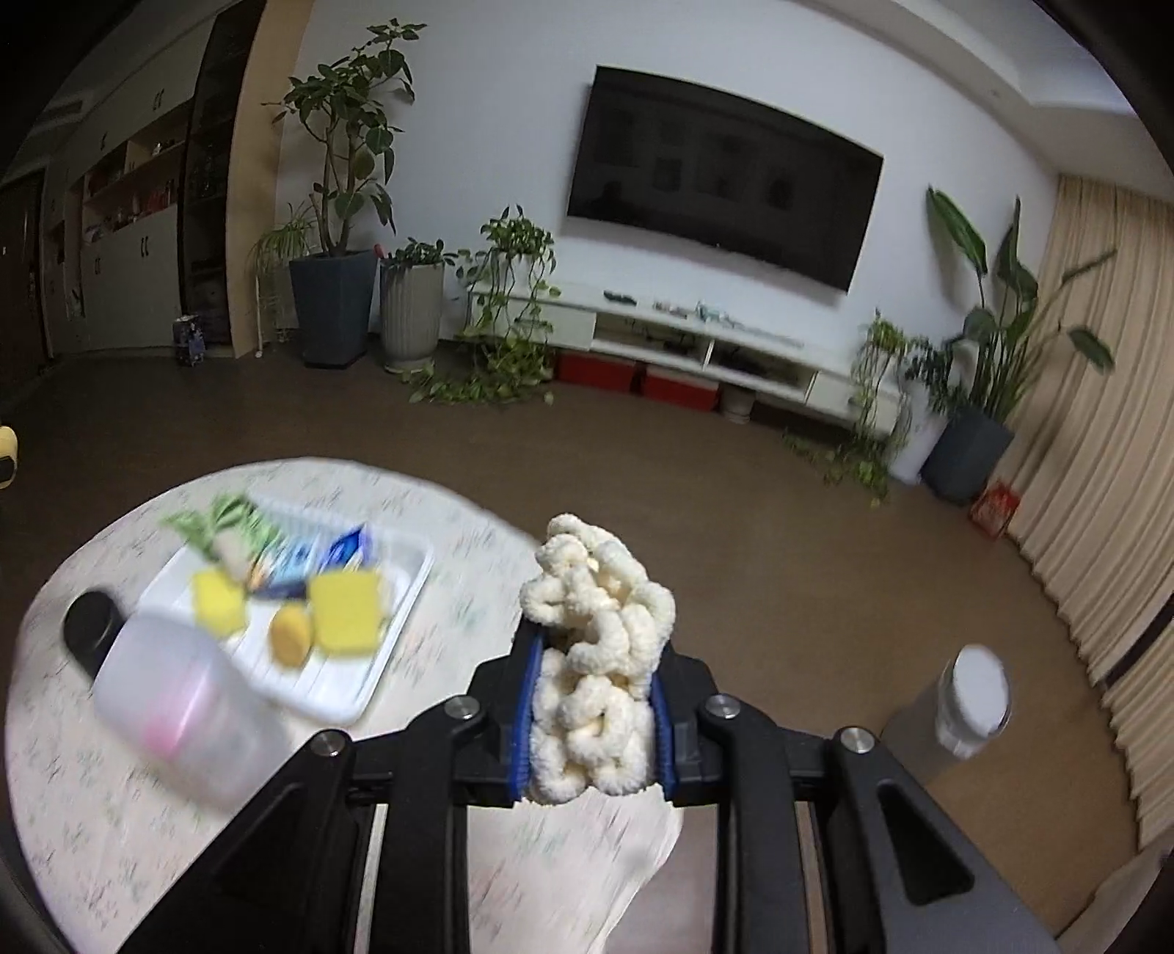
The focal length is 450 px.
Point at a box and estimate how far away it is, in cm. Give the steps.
Position in the image: (682, 389)
Endpoints: (641, 379), (717, 398)
Size in pixels = sqrt((717 - 641)**2 + (398 - 379)**2) = 78 px
Physical size ~ 35.0 cm
Depth = focal length * physical size / size in pixels = 450 * 35.0 / 78 = 201.9 cm
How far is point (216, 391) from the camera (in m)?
1.51
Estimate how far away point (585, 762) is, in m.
0.08
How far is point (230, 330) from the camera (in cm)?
168.6
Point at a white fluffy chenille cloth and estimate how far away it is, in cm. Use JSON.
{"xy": [596, 601], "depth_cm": 9.8}
